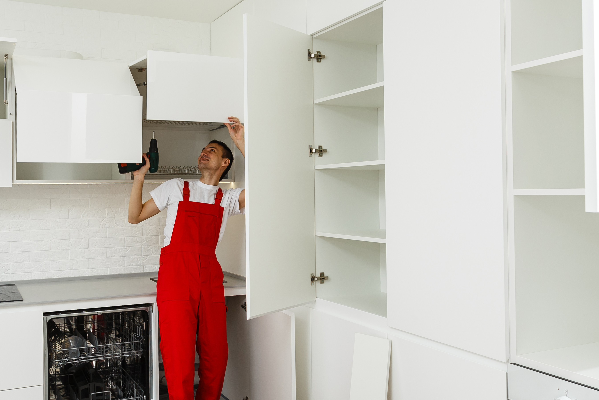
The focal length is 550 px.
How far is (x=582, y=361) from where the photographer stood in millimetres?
1562

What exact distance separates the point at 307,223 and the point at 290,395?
84 cm

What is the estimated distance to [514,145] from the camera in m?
1.61

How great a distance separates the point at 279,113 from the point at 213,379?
4.73ft

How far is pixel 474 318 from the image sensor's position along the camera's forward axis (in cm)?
173

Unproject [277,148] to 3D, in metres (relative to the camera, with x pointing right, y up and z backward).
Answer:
(-0.10, 0.22, -2.36)

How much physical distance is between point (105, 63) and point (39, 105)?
0.47m

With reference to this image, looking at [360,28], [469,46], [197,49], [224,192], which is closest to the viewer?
[469,46]

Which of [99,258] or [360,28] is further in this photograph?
[99,258]

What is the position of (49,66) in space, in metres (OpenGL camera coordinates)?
(-1.28, 0.68, -2.82)

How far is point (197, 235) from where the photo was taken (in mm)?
2805

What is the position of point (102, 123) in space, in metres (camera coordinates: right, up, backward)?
(-1.00, 0.38, -2.78)

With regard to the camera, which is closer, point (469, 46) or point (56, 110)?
point (469, 46)

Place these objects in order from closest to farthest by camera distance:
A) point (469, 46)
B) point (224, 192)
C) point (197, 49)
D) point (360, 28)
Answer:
point (469, 46), point (360, 28), point (224, 192), point (197, 49)

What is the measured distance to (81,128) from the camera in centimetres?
274

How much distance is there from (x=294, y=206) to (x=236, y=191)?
0.60 meters

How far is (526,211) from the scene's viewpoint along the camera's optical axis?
64.3 inches

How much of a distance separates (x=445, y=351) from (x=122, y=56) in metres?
2.75

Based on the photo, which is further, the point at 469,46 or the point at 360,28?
the point at 360,28

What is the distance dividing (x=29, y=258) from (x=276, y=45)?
80.6 inches

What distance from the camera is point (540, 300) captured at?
1668 millimetres

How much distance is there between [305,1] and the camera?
2616 mm

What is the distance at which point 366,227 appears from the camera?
2.79 meters
